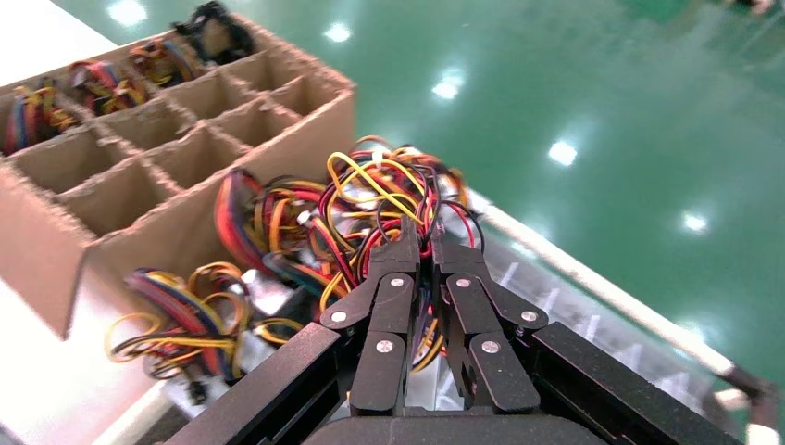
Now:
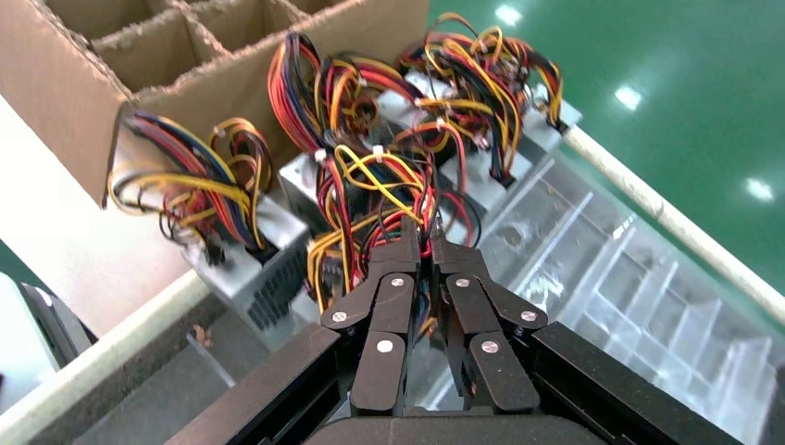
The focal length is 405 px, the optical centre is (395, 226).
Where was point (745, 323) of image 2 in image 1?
[665, 360]
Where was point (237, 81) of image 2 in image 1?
[189, 213]
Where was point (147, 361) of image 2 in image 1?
out of view
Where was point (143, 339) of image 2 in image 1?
out of view
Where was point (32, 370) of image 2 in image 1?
out of view
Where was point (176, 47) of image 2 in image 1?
[131, 191]
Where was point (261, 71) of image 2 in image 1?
[210, 202]
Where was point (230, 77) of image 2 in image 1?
[182, 212]
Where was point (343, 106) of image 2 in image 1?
[283, 224]
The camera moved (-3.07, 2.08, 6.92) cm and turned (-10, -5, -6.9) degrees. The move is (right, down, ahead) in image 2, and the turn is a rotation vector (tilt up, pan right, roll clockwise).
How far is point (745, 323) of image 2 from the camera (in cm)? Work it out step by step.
Same point in image 1: (665, 360)
Lens distortion: small
Corrected for the turn = (665, 360) rotated by (10, 5, 6.9) degrees = (689, 324)
Disparity in x = 689 - 745 = -56 px
Pixels from centre = 689 - 395 = 294 px
Depth = (focal length × move right - pixels from centre × move ahead) / disparity = (405 × (-3.07) - 294 × 6.92) / (-56) = (-1243.35 - 2034.48) / (-56) = -3277.83 / (-56) = 58.5 cm
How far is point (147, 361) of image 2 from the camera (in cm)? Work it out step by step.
Same point in image 1: out of view, so can't triangulate
Depth by eye ≈ 40.1 cm
